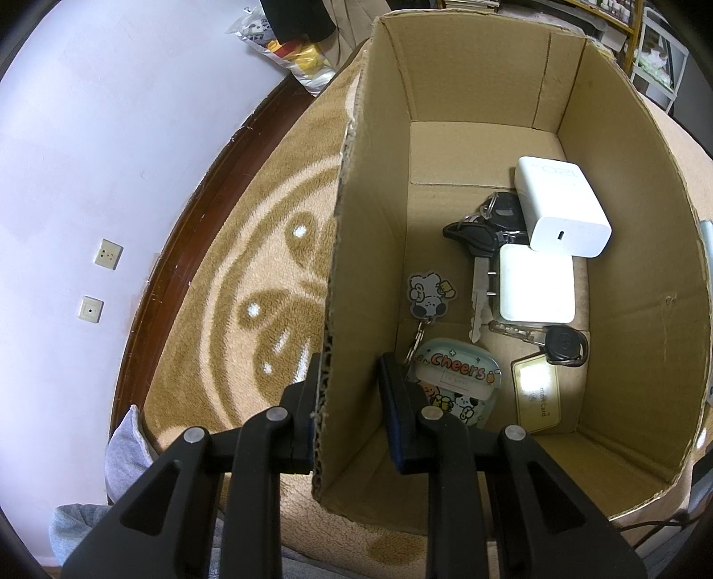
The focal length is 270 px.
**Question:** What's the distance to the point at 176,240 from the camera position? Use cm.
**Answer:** 84.8cm

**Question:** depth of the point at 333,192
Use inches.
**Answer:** 8.9in

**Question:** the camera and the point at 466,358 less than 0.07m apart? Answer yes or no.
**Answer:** no

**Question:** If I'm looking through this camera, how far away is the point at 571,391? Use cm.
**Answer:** 12.4cm

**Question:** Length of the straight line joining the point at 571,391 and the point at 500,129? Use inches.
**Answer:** 8.1in

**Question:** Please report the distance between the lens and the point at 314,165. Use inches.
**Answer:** 9.6in

